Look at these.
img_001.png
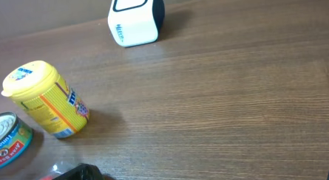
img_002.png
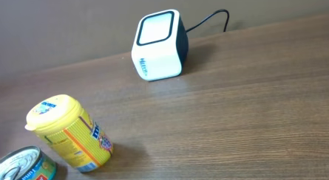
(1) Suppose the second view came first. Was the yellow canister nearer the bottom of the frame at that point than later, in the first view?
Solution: yes
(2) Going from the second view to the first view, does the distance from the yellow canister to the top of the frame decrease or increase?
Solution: decrease
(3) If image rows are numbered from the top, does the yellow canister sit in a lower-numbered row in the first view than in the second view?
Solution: yes
